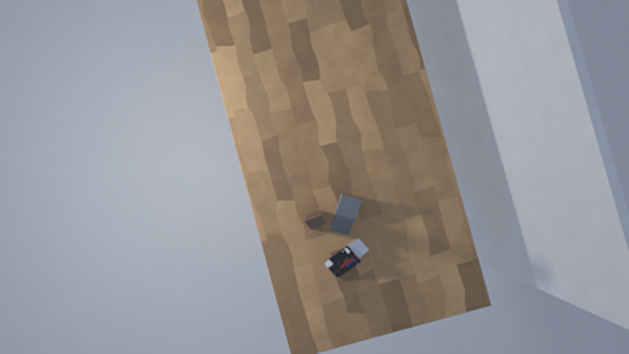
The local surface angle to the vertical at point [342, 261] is 60 degrees.
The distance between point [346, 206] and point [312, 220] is 0.145 m.
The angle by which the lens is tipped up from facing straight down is 1 degree.
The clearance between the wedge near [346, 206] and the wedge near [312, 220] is 0.017 m.
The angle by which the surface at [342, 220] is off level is 37 degrees.
